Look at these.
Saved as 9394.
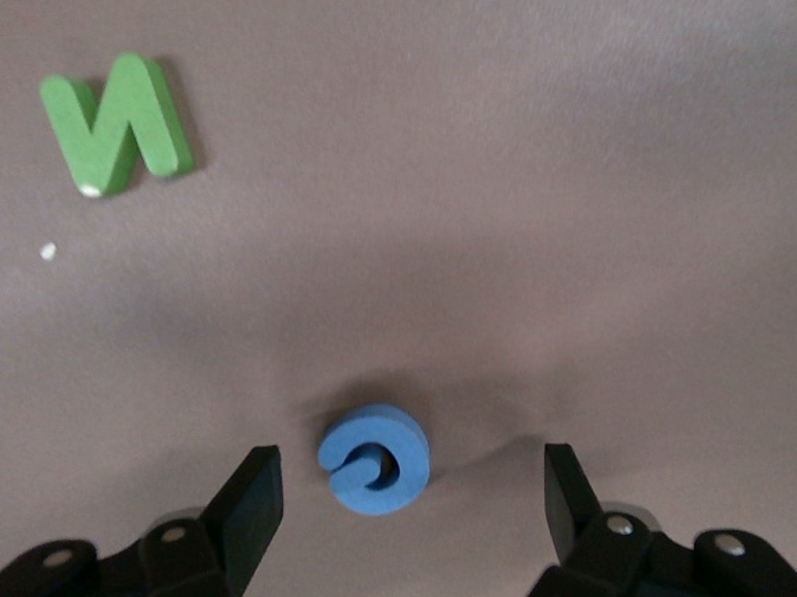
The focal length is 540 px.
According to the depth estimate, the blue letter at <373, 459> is 15 centimetres from the camera.
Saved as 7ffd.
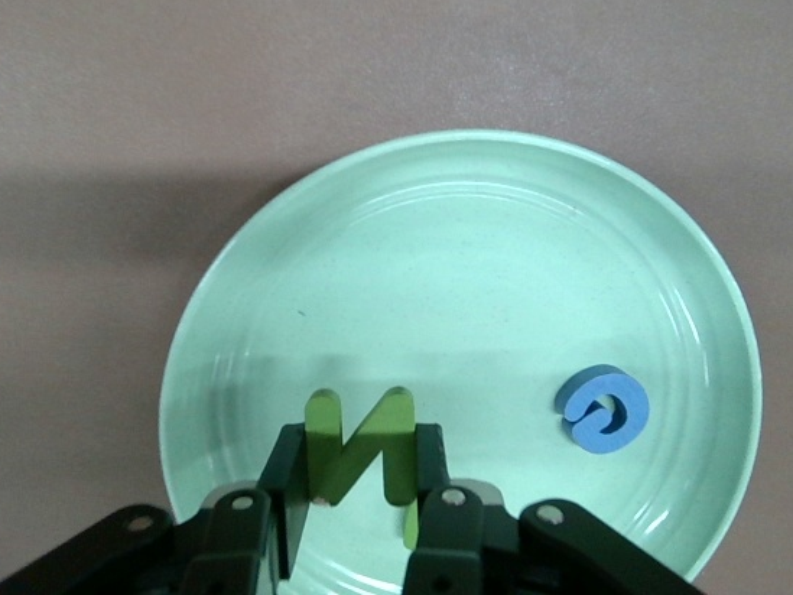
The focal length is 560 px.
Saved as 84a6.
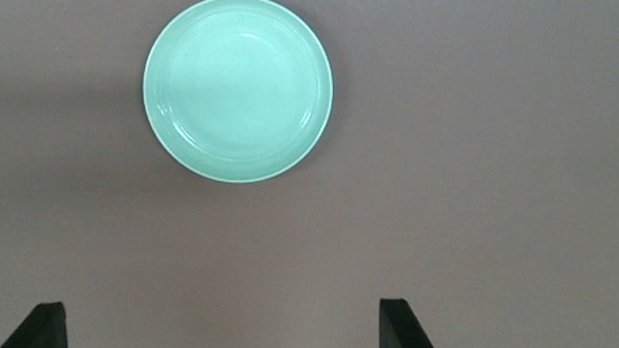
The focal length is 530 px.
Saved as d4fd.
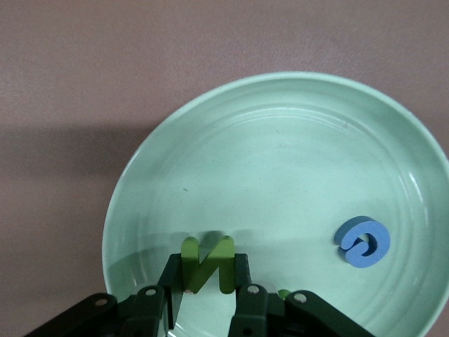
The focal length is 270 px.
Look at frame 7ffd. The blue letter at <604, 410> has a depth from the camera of 20 centimetres.
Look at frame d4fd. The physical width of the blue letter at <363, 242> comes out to 3 centimetres.
